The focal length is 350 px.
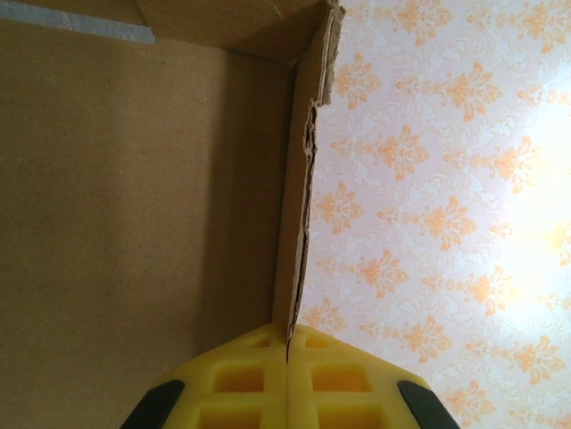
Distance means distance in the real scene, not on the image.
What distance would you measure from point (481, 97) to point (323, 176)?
187 mm

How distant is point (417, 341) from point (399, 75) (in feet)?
1.015

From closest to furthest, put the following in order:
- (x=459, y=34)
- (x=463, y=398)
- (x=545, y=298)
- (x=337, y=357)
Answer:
(x=337, y=357) → (x=459, y=34) → (x=545, y=298) → (x=463, y=398)

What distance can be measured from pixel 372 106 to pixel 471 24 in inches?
5.02

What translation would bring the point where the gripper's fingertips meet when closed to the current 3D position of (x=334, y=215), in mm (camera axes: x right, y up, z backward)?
(53, 30, -318)

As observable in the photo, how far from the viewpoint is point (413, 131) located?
384 mm

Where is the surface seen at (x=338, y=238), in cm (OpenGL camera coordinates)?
(5.9, -3.2, -41.5)

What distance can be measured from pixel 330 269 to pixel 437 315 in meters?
0.136

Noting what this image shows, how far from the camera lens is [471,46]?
14.26 inches

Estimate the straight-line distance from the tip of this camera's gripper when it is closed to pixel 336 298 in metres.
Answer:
0.346

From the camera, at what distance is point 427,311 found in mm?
411

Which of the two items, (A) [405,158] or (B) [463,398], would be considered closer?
(A) [405,158]

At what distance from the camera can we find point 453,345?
41.2 centimetres

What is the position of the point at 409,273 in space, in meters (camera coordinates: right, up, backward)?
(0.142, -0.072, -0.408)

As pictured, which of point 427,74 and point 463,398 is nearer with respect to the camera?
point 427,74

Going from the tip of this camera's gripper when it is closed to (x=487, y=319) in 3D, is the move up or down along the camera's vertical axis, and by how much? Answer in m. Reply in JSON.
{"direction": "down", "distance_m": 0.090}

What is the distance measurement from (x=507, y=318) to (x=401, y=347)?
12.4 cm

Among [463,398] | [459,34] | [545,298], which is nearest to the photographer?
[459,34]

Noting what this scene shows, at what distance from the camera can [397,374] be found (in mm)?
68

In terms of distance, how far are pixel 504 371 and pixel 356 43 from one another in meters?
0.414

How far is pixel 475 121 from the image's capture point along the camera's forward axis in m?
0.372

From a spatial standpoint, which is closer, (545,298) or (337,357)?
(337,357)

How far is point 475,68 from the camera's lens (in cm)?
36.5

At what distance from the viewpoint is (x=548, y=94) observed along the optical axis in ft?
1.172

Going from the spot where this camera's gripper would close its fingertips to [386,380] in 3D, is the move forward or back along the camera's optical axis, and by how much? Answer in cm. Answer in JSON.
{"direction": "back", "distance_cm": 2.6}

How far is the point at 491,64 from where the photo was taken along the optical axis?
362 millimetres

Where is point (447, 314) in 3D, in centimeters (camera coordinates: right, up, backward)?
(18.6, -12.0, -40.7)
